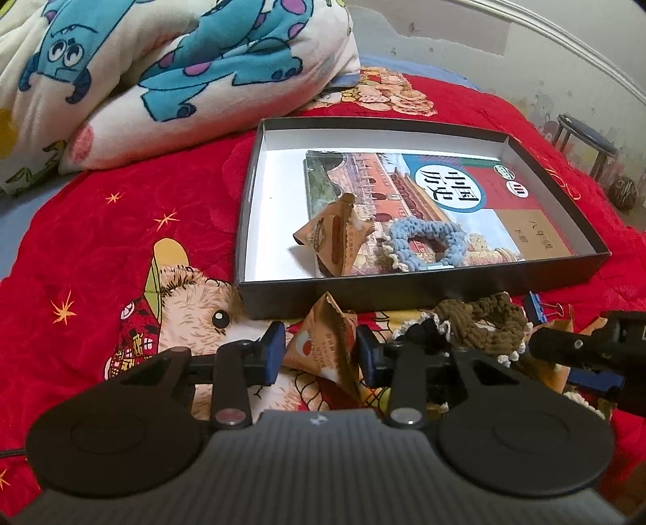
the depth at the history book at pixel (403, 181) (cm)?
28.2
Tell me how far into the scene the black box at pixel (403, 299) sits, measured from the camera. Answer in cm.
18.0
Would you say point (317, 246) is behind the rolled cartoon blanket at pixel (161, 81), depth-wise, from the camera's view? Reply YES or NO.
NO.
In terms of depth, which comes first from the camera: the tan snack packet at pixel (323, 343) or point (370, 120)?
tan snack packet at pixel (323, 343)
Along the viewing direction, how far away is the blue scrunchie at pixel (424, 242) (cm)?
22.6
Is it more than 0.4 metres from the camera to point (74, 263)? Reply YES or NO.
NO.
